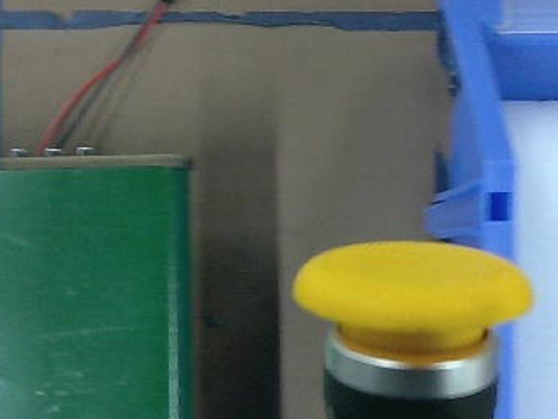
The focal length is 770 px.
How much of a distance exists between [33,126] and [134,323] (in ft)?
0.453

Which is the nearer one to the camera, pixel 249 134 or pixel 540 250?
pixel 540 250

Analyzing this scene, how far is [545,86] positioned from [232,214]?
172 millimetres

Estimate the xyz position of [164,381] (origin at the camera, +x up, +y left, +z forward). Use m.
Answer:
(-0.076, 0.050, 0.341)

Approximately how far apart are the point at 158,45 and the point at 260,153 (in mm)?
79

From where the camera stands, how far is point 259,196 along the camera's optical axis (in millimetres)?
414

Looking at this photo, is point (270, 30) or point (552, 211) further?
point (270, 30)

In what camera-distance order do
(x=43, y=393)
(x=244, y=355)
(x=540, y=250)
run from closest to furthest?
(x=43, y=393) → (x=540, y=250) → (x=244, y=355)

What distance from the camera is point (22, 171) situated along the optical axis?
1.136 feet

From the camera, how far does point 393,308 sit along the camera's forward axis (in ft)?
0.402

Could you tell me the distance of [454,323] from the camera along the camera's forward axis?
12.2 centimetres

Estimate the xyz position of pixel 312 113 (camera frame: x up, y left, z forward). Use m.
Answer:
(0.051, -0.018, 0.415)

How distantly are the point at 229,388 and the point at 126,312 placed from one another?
9.1cm

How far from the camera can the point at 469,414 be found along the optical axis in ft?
0.404

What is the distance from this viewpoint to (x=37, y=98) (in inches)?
16.59

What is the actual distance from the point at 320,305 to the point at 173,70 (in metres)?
0.310

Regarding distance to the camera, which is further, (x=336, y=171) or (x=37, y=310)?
(x=336, y=171)

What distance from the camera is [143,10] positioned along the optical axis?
0.421 m

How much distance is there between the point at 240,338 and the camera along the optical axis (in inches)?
16.13

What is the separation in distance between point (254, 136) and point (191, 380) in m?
0.137

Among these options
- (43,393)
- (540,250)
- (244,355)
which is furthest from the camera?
(244,355)

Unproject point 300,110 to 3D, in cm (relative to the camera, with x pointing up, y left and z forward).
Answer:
(5.3, -1.2, 41.6)

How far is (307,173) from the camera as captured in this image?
1.357ft
